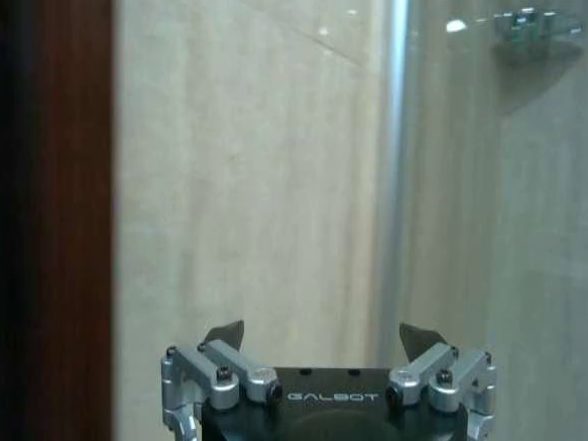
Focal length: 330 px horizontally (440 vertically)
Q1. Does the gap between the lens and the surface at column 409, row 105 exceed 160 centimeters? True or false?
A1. false

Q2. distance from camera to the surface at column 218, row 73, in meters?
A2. I'd say 0.42 meters.

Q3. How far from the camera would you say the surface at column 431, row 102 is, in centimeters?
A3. Its depth is about 74 centimeters.

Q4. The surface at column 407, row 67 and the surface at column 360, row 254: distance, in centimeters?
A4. Estimated: 31 centimeters.

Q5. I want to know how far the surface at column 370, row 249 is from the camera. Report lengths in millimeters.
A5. Approximately 687 millimeters.

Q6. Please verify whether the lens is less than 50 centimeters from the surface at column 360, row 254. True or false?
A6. false

